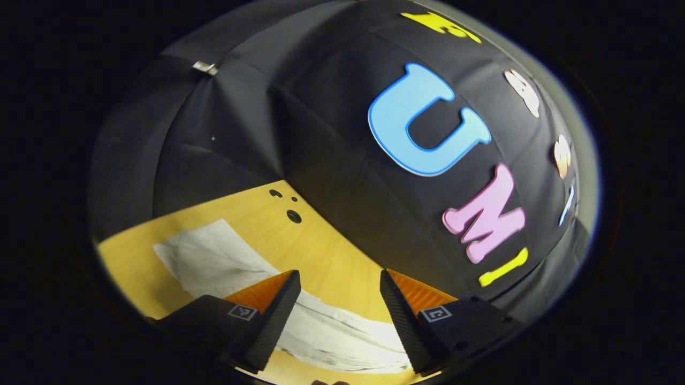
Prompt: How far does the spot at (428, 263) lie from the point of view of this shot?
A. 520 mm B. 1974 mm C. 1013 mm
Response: A

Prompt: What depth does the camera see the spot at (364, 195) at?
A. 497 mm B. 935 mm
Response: A

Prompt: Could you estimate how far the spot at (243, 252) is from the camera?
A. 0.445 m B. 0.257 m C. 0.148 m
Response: B

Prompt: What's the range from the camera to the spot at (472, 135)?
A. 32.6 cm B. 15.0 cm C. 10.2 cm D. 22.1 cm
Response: A

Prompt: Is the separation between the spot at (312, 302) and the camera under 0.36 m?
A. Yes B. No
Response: A

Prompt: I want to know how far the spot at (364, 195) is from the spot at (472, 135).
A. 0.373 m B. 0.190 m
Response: A

